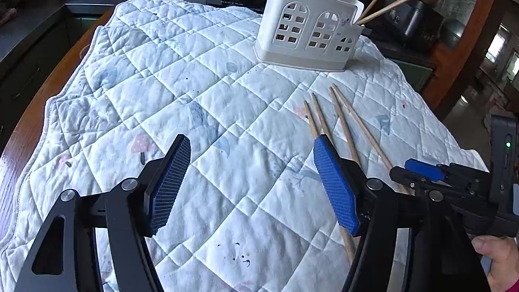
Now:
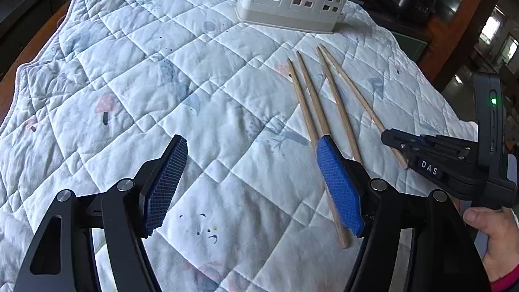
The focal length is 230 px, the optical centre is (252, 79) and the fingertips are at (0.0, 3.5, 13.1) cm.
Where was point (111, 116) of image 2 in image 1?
[147, 156]
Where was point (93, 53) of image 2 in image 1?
[122, 91]
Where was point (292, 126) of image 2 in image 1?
[310, 165]
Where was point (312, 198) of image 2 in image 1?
[327, 227]
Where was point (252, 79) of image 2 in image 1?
[273, 122]
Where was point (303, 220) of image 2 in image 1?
[319, 245]
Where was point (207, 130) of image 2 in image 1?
[237, 171]
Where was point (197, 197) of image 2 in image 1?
[231, 229]
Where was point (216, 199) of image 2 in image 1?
[248, 230]
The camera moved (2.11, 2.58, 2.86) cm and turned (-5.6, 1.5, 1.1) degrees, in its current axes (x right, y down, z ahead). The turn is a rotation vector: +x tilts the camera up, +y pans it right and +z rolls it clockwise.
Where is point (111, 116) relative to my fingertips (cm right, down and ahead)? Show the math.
In image 1: (147, 156)
Lens distortion: too large to triangulate
Depth ≈ 18.3 cm
Right of the camera ≈ -13.1 cm
Down from the camera ≈ 3.4 cm
From the fingertips = (right, down, depth) - fingertips = (-13.1, 3.4, 18.3) - (0.0, 3.5, 13.1) = (-13.1, -0.1, 5.2) cm
Would closing now pinch that exact spot? no
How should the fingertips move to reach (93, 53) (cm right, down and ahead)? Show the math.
In image 1: (122, 91)
Lens distortion: too large to triangulate
Depth ≈ 23.5 cm
Right of the camera ≈ -19.7 cm
Down from the camera ≈ -3.2 cm
From the fingertips = (right, down, depth) - fingertips = (-19.7, -3.2, 23.5) - (0.0, 3.5, 13.1) = (-19.7, -6.7, 10.4) cm
Would closing now pinch that exact spot? no
